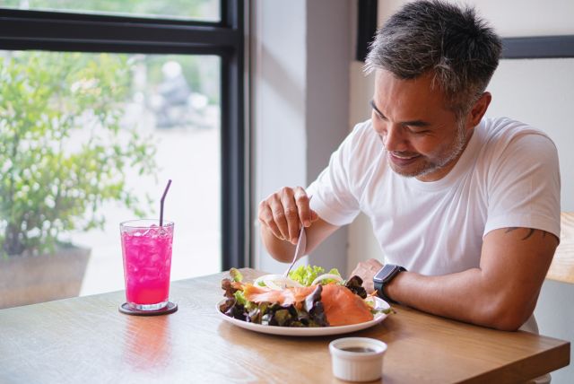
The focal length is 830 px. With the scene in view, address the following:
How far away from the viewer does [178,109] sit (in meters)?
3.29

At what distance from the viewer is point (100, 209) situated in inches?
122

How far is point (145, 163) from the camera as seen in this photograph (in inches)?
127

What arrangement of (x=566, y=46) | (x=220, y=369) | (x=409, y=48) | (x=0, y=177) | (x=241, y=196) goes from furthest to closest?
(x=241, y=196) → (x=0, y=177) → (x=566, y=46) → (x=409, y=48) → (x=220, y=369)

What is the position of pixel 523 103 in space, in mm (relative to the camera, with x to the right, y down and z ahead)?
(728, -272, 2553)

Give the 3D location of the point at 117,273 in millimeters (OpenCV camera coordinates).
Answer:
(-650, 312, 3184)

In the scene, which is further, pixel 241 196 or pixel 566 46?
pixel 241 196

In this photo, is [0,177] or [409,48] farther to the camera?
[0,177]

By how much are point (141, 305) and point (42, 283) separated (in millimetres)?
1360

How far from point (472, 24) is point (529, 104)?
754mm

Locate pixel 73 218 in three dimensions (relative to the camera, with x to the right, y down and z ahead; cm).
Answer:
(-78, 10, 303)

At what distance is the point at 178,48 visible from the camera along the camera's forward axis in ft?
10.5

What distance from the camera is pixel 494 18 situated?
2.65 metres

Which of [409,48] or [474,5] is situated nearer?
[409,48]

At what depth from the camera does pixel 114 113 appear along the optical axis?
310cm

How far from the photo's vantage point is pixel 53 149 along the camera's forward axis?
2947 mm

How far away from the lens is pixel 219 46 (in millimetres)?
3297

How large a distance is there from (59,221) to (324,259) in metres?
1.00

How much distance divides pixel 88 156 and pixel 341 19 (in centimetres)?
109

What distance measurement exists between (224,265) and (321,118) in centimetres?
77

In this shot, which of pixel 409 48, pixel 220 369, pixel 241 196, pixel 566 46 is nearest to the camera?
pixel 220 369

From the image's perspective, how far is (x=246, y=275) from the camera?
2.07 m

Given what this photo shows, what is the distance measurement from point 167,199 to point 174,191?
44mm
